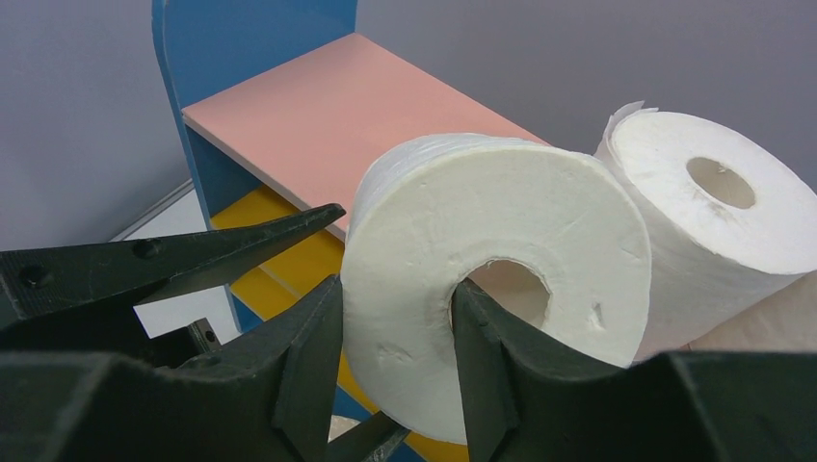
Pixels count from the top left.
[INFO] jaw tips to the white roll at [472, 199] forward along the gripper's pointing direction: 0.6 cm
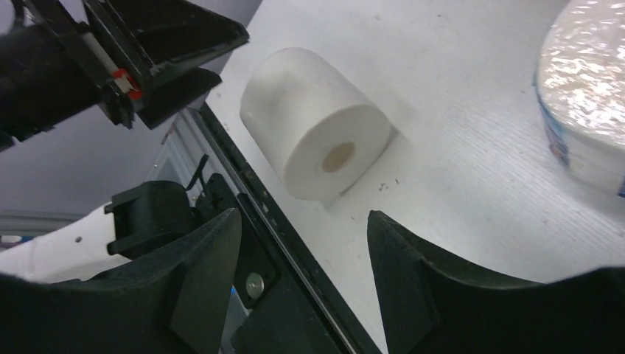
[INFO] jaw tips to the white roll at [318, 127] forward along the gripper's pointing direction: 10.4 cm
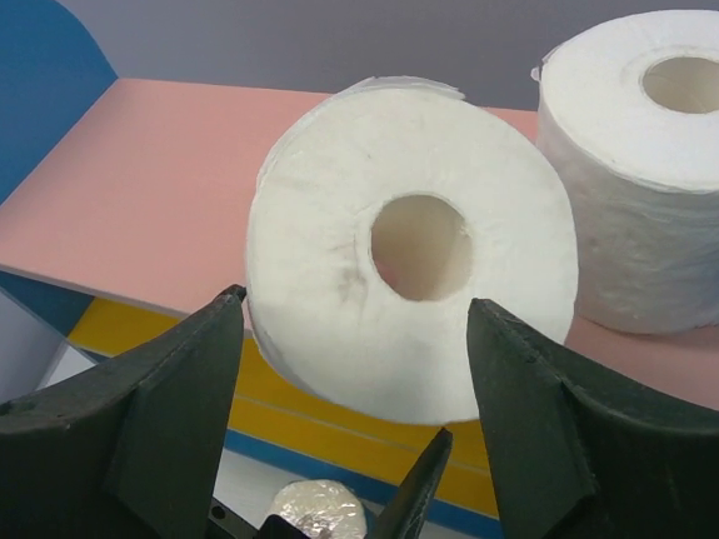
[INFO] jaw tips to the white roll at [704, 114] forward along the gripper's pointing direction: 8.1 cm
